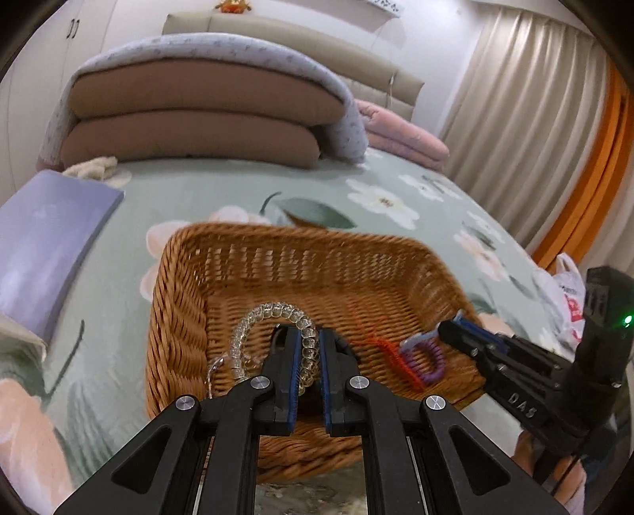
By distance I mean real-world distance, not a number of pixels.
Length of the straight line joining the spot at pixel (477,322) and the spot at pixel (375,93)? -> roughly 179.8 centimeters
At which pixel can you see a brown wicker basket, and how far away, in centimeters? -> (174,317), 13.3 centimeters
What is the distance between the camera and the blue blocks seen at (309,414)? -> not in view
